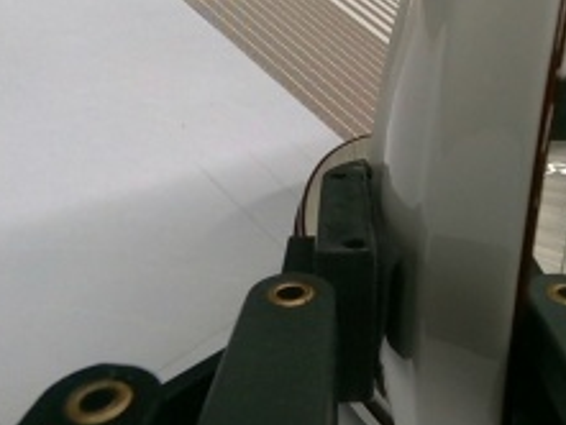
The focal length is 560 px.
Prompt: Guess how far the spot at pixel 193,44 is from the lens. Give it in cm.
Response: Depth: 33.7 cm.

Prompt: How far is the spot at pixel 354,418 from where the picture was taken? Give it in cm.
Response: Looks like 19.6 cm.

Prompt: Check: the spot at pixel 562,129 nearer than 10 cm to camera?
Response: no

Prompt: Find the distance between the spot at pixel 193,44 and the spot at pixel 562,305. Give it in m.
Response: About 0.304 m.

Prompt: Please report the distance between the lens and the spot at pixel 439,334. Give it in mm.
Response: 70 mm, roughly.

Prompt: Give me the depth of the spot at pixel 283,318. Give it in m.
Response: It's roughly 0.070 m from the lens.

